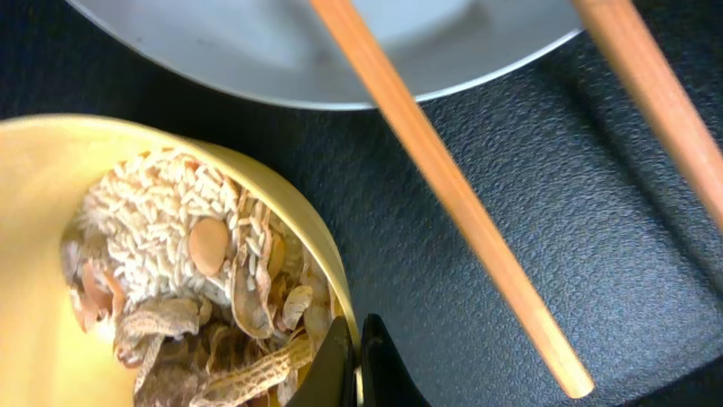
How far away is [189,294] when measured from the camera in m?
0.12

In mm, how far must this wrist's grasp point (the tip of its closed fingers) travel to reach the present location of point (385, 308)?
41

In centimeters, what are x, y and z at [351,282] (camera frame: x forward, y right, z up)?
(13.2, -0.4, -2.8)

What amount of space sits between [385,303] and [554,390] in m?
0.07

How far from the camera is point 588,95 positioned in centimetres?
10.7

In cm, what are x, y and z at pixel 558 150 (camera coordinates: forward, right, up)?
(11.3, 6.1, 1.7)

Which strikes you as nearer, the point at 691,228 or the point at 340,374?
the point at 340,374

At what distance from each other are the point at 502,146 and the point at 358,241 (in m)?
0.06

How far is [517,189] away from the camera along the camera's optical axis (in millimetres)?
118

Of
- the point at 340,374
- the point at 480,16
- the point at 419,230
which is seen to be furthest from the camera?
the point at 419,230

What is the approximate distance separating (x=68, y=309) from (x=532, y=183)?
0.16m

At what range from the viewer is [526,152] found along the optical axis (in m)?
0.11

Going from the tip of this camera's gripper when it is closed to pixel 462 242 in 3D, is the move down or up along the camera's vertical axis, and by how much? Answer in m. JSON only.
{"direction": "up", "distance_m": 0.021}

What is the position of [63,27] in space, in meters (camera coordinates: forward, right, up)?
(0.110, -0.091, 0.054)

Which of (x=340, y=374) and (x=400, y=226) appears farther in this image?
(x=400, y=226)

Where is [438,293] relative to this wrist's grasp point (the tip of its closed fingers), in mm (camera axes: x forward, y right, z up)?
(36, 28, 2)

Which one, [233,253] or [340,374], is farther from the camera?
[233,253]

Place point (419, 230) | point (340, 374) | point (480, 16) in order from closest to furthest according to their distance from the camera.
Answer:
point (340, 374) < point (480, 16) < point (419, 230)

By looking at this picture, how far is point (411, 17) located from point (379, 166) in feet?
0.14

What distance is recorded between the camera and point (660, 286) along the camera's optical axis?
124 mm

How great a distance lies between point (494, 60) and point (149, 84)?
103mm

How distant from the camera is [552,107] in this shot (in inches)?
4.28

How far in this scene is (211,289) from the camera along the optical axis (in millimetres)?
121

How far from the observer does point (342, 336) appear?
0.08m

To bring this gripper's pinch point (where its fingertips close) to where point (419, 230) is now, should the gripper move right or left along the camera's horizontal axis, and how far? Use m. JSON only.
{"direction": "right", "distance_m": 0.020}

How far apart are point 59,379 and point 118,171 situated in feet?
0.25

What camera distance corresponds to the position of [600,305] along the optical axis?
0.13 meters
